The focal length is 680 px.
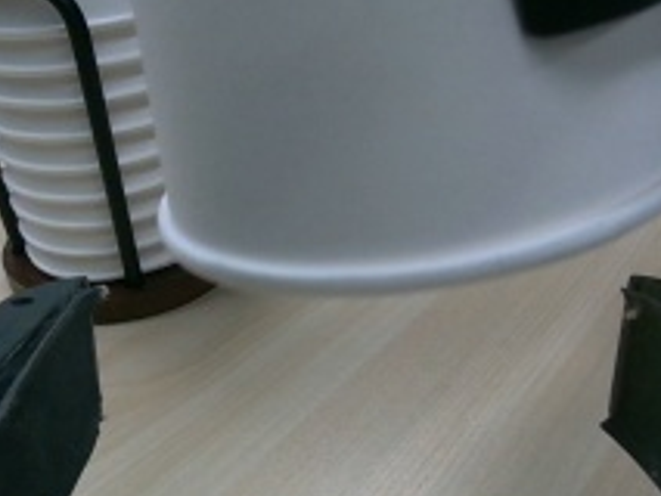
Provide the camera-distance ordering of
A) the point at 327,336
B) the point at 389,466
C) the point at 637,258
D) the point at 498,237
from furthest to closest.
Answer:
the point at 637,258, the point at 327,336, the point at 389,466, the point at 498,237

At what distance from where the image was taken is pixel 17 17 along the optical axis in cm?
21.2

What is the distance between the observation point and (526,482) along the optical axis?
19.4 cm

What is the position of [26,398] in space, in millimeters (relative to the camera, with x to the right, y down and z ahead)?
(-34, 17, 73)

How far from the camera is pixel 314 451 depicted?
0.20 m

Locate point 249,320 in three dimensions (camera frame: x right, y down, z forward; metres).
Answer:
(-0.032, 0.028, 0.260)

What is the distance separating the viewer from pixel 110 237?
251 millimetres

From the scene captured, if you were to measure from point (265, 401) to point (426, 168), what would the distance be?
6.15 inches

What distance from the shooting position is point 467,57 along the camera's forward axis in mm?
79

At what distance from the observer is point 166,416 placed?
0.22 m

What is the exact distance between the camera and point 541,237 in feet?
0.29

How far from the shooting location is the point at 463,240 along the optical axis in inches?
3.44

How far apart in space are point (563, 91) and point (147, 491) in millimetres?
165

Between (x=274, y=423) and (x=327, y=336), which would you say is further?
(x=327, y=336)

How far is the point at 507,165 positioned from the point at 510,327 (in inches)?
7.06

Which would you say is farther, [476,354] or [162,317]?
[162,317]

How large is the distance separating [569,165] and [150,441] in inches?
6.57

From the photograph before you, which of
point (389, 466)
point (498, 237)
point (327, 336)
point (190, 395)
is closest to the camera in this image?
point (498, 237)

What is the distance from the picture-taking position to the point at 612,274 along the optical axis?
0.915 ft

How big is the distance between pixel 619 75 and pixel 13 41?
0.646 feet

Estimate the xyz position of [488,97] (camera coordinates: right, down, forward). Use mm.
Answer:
(19, -18, 81)

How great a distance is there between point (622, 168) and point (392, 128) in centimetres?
3.1

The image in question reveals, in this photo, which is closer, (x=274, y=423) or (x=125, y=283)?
(x=274, y=423)
